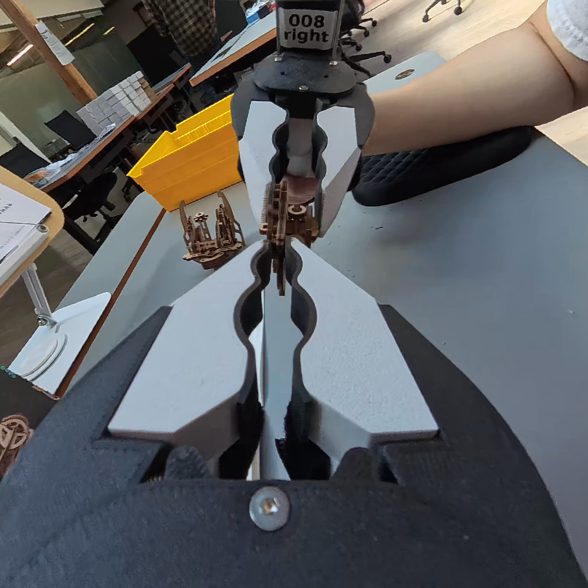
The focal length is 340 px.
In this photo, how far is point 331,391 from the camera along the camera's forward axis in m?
0.074

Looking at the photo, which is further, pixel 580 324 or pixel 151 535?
pixel 580 324

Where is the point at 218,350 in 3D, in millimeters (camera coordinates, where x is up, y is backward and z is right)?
(-13, -82, -18)

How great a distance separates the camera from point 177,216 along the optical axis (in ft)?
2.105

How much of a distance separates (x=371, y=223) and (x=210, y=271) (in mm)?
217

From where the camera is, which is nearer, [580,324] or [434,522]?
[434,522]

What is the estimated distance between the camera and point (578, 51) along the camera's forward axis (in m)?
0.283

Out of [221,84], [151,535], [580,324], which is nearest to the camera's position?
[151,535]

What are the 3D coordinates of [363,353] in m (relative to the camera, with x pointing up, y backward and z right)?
(-0.014, -0.082, 0.016)

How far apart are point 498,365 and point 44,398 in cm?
38.4

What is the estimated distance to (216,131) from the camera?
1.750 ft

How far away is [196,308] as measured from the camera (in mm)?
94

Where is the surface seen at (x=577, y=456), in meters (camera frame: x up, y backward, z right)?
(-0.078, -0.177, 0.137)

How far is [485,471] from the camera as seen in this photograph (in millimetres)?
62

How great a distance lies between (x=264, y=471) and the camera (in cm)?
23.9

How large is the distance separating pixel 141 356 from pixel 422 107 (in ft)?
1.180

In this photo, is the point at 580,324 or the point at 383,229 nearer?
the point at 580,324

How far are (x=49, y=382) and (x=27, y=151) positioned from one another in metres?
3.233

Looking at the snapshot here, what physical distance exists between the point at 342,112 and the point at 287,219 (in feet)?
0.363

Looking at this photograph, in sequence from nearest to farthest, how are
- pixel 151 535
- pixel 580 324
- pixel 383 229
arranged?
pixel 151 535 < pixel 580 324 < pixel 383 229

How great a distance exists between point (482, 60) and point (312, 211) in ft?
0.971

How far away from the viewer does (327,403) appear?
0.071 m

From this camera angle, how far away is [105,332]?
466mm
